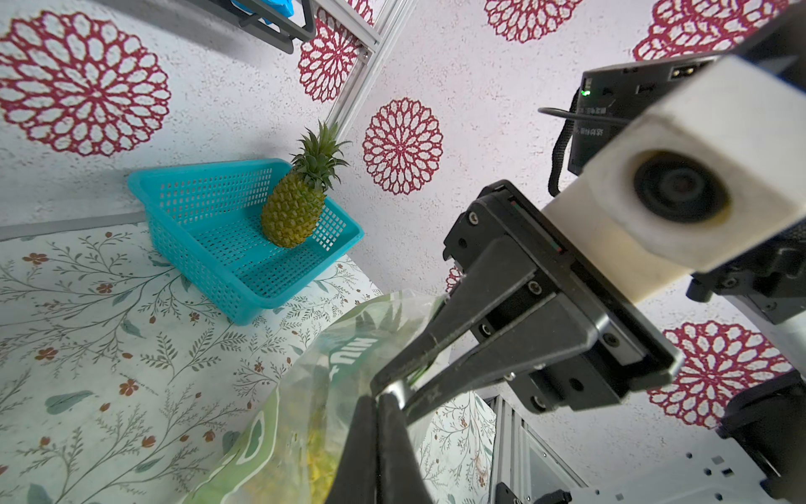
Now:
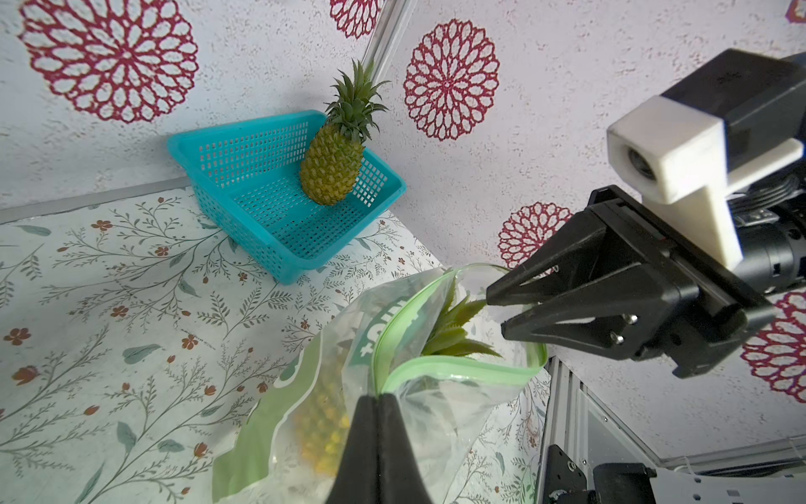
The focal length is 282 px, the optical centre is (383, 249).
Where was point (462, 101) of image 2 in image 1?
[413, 163]
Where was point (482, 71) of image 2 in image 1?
[429, 140]
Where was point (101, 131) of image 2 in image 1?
[51, 161]
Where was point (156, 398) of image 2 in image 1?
[82, 454]
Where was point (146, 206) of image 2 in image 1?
[91, 240]
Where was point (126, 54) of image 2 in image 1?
[96, 94]
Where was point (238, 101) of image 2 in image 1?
[204, 144]
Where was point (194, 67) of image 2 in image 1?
[164, 111]
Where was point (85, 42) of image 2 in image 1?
[54, 78]
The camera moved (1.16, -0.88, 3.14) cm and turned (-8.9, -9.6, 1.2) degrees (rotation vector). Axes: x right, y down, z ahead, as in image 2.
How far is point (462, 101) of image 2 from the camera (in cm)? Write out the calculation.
In image 1: (413, 163)
Lens distortion: small, but non-square pixels can throw off triangulation
Estimated depth ~ 59.1 cm
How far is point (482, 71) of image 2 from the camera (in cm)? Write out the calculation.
In image 1: (429, 140)
Lens distortion: small, but non-square pixels can throw off triangulation
Estimated depth ~ 55.1 cm
